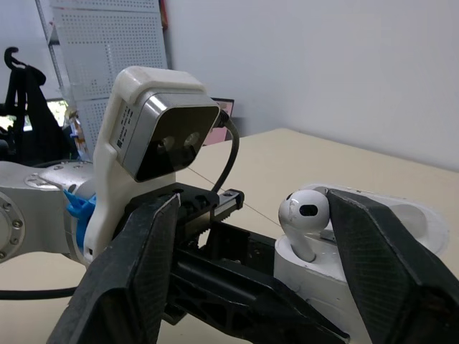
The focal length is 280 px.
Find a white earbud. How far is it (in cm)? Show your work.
Pixel: (305, 211)
Opposite edges: (292, 245), (313, 190)
Size in pixels = √((313 - 292)² + (245 - 190)²) = 59 px
Physical size ≈ 2.2 cm
Depth = focal length × physical size / size in pixels = 280 × 2.2 / 59 = 10.4 cm
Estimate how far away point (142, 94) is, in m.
0.105
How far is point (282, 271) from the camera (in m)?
0.103
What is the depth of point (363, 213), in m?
0.076
